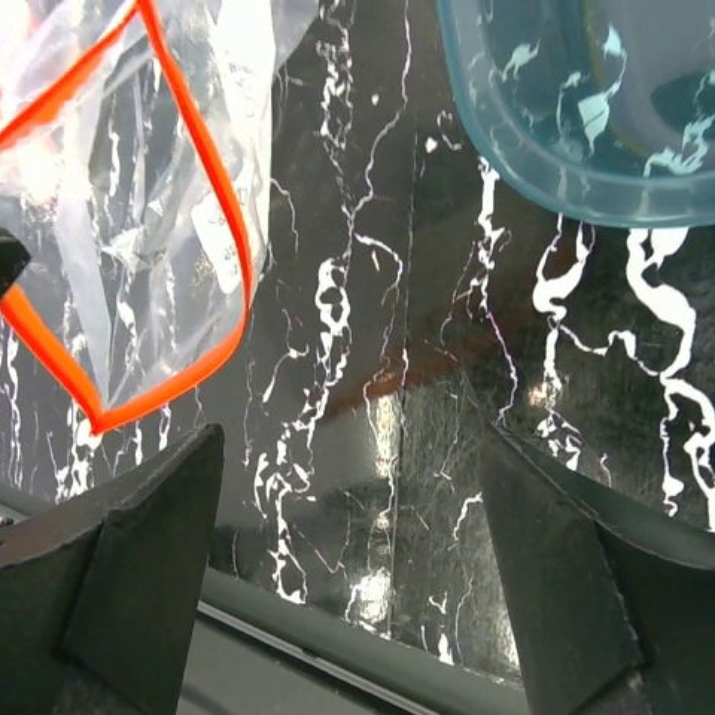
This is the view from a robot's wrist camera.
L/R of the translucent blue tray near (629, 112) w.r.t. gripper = right
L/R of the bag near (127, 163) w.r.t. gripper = left
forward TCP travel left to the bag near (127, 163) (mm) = 349
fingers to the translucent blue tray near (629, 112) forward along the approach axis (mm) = 150
